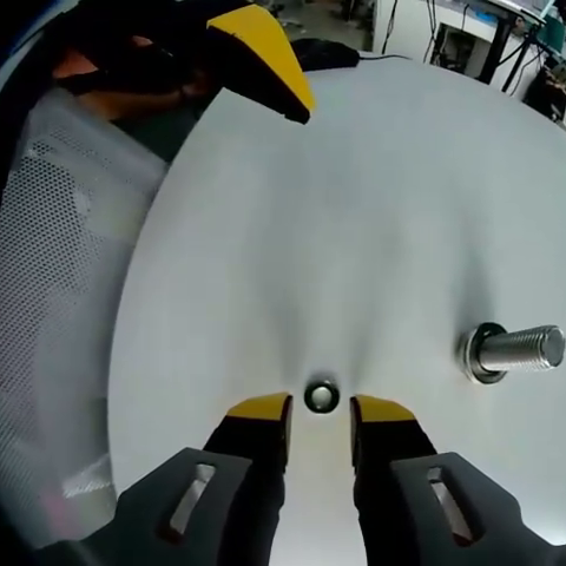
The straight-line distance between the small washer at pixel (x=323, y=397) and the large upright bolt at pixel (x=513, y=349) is 99 millimeters.
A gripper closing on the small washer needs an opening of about 18 millimeters.
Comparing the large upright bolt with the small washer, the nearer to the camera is the large upright bolt.
